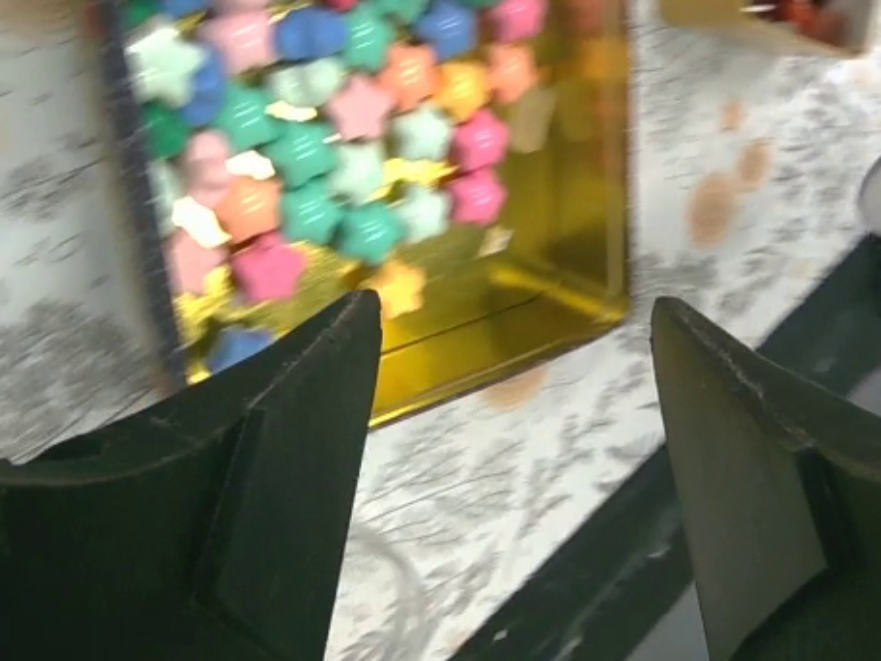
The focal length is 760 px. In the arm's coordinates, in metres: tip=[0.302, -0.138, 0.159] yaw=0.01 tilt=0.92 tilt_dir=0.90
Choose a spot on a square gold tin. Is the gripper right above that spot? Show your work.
Square gold tin: pixel (526, 288)
Where the gripper would land: (272, 212)
Gap right in the image ≈ 0.108 m
Gap up in the image ≈ -0.046 m
Image right, in the arm's axes = (cos(yaw), sin(yaw)) = (cos(0.01), sin(0.01)) = (1.000, 0.010)
Image up, in the arm's axes = (-sin(yaw), cos(yaw)) = (-0.010, 1.000)
Move = gap right * image right + gap up * image up = 0.108 * (1.000, 0.010) + (-0.046) * (-0.010, 1.000) = (0.108, -0.045) m
New position = tip + move = (0.302, -0.138) + (0.108, -0.045) = (0.410, -0.183) m
Distance to move = sqrt(0.108^2 + (-0.045)^2) = 0.117 m
Lined up (within 0.02 m)? 0.117 >= 0.02, so no
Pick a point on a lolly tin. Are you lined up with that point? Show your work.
Lolly tin: pixel (368, 57)
Where the gripper would land: (272, 212)
Gap right in the image ≈ 0.034 m
Gap up in the image ≈ 0.049 m
Image right, in the arm's axes = (cos(yaw), sin(yaw)) = (cos(0.01), sin(0.01)) = (1.000, 0.010)
Image up, in the arm's axes = (-sin(yaw), cos(yaw)) = (-0.010, 1.000)
Move = gap right * image right + gap up * image up = 0.034 * (1.000, 0.010) + 0.049 * (-0.010, 1.000) = (0.034, 0.049) m
New position = tip + move = (0.302, -0.138) + (0.034, 0.049) = (0.336, -0.089) m
Distance to move = sqrt(0.034^2 + 0.049^2) = 0.060 m
Lined up (within 0.02 m)? 0.060 >= 0.02, so no
